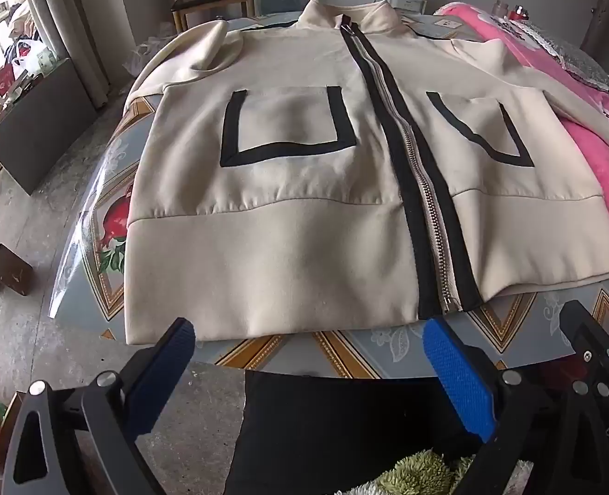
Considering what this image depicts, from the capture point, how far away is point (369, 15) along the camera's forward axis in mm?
395

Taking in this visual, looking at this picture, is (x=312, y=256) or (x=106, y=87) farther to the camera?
(x=106, y=87)

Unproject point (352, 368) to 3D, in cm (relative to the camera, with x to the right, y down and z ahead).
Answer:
(3.1, 7.8, 17.0)

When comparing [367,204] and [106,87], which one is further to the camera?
[106,87]

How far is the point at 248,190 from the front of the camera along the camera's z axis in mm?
210

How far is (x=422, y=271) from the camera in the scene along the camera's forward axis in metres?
0.181

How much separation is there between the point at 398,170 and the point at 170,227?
0.599 feet

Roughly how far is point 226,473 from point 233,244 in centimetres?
61.7

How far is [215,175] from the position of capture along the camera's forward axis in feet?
0.730

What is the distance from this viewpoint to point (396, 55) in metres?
0.346

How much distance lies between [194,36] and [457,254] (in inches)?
19.37

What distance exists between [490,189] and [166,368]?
26.6 cm

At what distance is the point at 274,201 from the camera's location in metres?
0.196

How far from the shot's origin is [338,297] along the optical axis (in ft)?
0.560

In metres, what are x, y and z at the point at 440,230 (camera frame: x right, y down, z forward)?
(0.099, -0.012, 0.190)

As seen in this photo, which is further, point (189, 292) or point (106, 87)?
point (106, 87)

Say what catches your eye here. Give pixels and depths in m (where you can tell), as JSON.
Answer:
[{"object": "cream zip-up jacket", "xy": [289, 206], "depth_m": 0.192}, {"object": "cardboard box", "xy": [1, 268]}, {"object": "patterned table", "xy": [354, 349], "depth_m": 0.174}, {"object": "dark cabinet", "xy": [40, 128]}]

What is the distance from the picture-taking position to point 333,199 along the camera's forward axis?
0.196m
